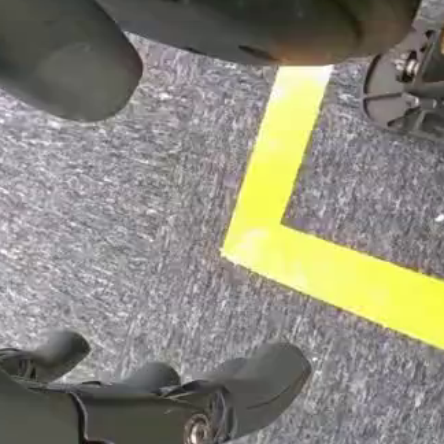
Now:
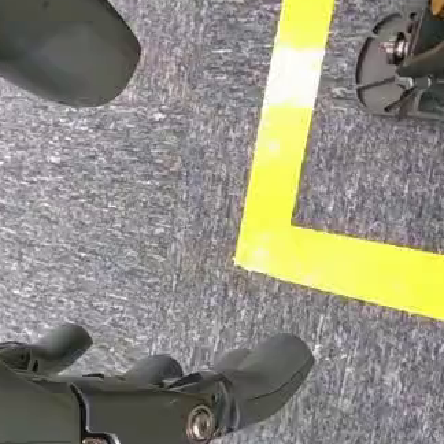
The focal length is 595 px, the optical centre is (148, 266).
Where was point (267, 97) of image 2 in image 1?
[274, 93]
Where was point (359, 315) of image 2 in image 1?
[335, 322]
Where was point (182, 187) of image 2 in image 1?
[179, 171]
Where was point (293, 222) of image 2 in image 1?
[283, 222]
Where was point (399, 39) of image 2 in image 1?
[410, 57]
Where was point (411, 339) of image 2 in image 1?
[382, 351]
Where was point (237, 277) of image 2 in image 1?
[222, 268]
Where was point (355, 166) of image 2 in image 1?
[351, 175]
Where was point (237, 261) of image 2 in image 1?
[224, 252]
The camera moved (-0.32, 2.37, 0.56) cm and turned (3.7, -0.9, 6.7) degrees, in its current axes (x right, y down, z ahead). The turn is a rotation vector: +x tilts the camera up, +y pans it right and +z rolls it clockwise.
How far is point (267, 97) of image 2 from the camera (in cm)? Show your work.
Same point in image 1: (274, 93)
Lens distortion: small
With the camera's turn undone = (274, 93) rotated by (-3.7, 0.9, -6.7) degrees = (263, 120)
Parallax in y = 120 - 97 = 23 px
Pixels from centre = 120 - 266 = -146 px
Depth = (focal length * move down - pixels from centre * move ahead) / parallax = (595 * 2.37 - (-146) * 0.56) / 23 = (1410.15 - (-81.76)) / 23 = 1491.91 / 23 = 64.9 cm
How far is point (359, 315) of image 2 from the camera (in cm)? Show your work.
Same point in image 1: (335, 322)
Lens distortion: small
With the camera's turn undone = (335, 322) rotated by (-3.7, 0.9, -6.7) degrees = (354, 338)
Parallax in y = 338 - 315 = 23 px
Pixels from centre = 338 - 266 = 72 px
Depth = (focal length * move down - pixels from centre * move ahead) / parallax = (595 * 2.37 - 72 * 0.56) / 23 = (1410.15 - 40.32) / 23 = 1369.83 / 23 = 59.6 cm
